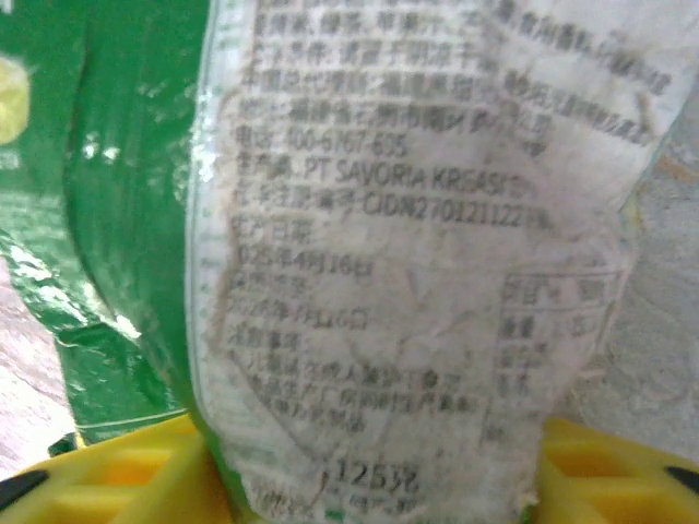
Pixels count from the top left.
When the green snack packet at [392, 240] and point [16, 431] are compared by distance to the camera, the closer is the green snack packet at [392, 240].
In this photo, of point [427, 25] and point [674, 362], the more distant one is point [674, 362].
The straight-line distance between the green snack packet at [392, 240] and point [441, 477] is 0.035 meters.
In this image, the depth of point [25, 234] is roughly 0.070 meters.
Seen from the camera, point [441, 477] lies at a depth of 0.060 meters.
